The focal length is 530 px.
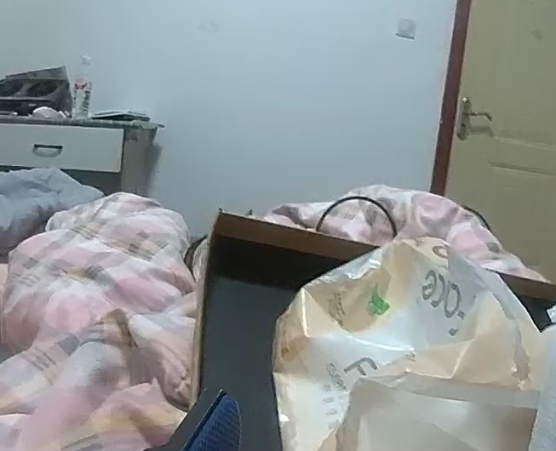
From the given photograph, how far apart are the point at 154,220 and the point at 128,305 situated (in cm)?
18.9

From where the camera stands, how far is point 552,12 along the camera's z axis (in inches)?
84.09

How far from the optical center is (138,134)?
77.43 inches

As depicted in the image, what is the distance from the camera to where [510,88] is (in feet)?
7.229

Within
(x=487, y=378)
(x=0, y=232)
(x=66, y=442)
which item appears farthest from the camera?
(x=0, y=232)

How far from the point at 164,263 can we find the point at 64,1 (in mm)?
2071

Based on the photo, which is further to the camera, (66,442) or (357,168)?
(357,168)

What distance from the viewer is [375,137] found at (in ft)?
7.355

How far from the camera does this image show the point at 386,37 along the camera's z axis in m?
2.161

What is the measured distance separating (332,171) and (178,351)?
2.074 meters

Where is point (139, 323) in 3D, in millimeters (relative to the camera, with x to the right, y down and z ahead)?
(-67, 45, 240)

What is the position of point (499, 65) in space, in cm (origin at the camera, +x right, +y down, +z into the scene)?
(99.1, -76.3, 218.5)

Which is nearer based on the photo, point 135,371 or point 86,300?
point 135,371

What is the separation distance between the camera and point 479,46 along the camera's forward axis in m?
2.167

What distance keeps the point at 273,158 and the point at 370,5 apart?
0.797 metres

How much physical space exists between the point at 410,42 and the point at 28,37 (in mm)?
1730

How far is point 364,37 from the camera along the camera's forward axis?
216.1cm

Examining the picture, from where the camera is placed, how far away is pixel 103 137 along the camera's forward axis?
1.759m

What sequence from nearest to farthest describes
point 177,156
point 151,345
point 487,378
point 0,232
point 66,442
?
point 487,378 < point 66,442 < point 151,345 < point 0,232 < point 177,156

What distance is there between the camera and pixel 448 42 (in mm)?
2168

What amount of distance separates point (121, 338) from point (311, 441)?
0.118m

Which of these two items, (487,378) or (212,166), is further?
(212,166)

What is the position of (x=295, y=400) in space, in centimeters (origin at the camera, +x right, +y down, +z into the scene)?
(0.5, 6.4, 18.6)
